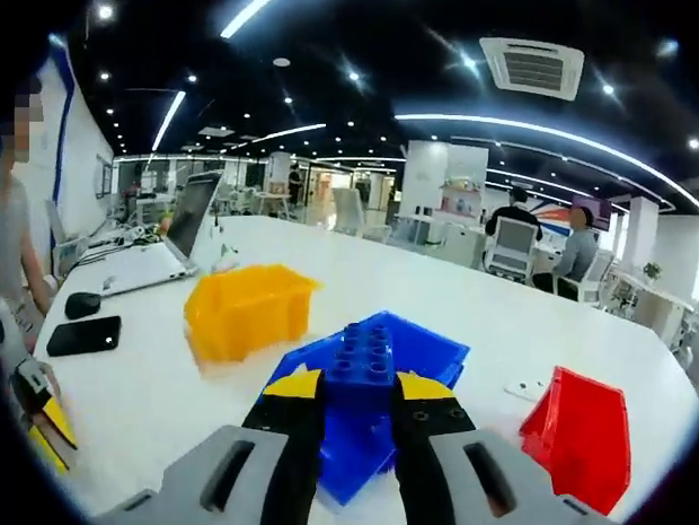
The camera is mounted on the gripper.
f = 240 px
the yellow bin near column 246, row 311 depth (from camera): 25.1 centimetres
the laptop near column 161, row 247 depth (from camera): 58.0 centimetres
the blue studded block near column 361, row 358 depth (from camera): 11.3 centimetres
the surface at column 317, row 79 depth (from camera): 264.2 centimetres
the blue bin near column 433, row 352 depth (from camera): 22.1 centimetres
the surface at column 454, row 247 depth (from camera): 288.0 centimetres
